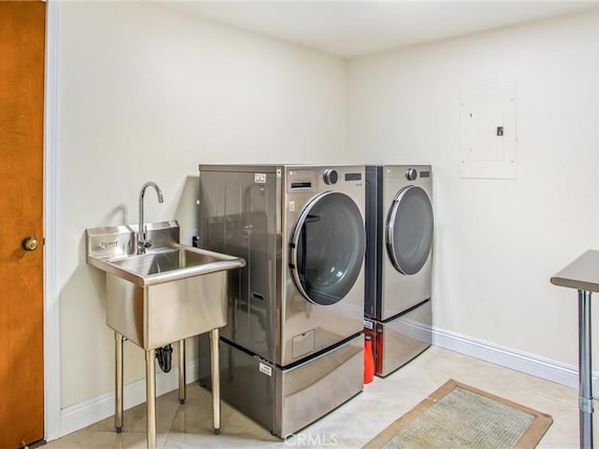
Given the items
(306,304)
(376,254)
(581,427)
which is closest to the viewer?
(581,427)

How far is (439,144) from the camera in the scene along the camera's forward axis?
10.4 feet

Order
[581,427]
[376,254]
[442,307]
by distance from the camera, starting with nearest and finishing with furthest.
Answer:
[581,427]
[376,254]
[442,307]

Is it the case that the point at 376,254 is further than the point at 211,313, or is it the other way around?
the point at 376,254

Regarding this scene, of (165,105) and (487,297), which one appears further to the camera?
(487,297)

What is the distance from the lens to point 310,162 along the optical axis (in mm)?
3446

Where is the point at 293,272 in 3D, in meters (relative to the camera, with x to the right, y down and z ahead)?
(-0.03, 0.24, 2.08)

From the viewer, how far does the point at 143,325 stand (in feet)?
5.79

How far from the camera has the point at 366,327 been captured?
2.83 meters

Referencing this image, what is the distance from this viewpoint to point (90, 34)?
2107mm

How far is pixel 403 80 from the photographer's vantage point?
333cm

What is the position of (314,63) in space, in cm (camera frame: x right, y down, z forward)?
(12, -128, 339)

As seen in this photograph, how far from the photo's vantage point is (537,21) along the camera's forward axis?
269 cm

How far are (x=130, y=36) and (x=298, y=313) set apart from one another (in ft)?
5.67

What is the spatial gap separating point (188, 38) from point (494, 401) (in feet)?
9.19

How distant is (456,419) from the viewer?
233cm

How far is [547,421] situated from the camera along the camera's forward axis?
90.7 inches

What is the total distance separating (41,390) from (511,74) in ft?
10.8

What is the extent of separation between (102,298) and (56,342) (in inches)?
11.7

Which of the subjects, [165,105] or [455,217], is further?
[455,217]

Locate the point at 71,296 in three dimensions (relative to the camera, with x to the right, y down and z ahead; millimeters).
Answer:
(-1158, 363, 2132)

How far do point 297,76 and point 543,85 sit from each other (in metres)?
1.66

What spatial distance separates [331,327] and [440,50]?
85.2 inches
